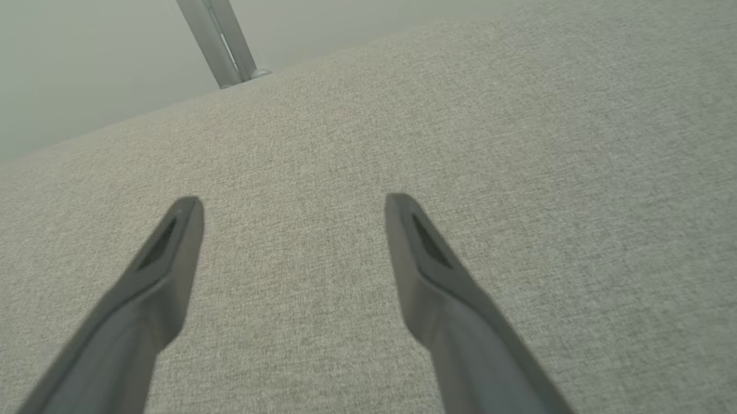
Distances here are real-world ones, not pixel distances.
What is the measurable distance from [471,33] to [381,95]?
0.324 ft

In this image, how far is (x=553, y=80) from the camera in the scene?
292 millimetres

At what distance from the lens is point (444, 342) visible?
82 millimetres

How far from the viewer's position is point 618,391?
17.0 centimetres

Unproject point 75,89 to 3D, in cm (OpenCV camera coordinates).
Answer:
(-46.1, -18.5, 63.8)

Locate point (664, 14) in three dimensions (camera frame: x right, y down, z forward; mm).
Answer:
(192, -127, 326)

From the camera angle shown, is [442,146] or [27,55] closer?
[442,146]

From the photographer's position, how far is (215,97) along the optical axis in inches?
15.73

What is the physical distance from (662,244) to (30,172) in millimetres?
457

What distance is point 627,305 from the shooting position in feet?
0.619

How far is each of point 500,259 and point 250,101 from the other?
9.43 inches

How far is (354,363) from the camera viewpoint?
0.189m

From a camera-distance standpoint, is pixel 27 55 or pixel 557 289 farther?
pixel 27 55

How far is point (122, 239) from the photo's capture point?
0.871 feet

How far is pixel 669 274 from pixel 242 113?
0.906 feet

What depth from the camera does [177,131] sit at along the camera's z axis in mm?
352

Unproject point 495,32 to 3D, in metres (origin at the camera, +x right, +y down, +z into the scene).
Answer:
(0.093, -0.131, 0.354)

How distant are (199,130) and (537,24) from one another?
26.5 centimetres

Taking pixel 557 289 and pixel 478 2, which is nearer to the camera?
pixel 557 289

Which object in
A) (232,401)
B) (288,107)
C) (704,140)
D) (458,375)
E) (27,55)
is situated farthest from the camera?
(27,55)

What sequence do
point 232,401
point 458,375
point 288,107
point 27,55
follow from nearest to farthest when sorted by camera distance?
point 458,375 < point 232,401 < point 288,107 < point 27,55

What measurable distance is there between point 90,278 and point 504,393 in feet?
0.837

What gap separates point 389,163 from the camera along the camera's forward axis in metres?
0.263
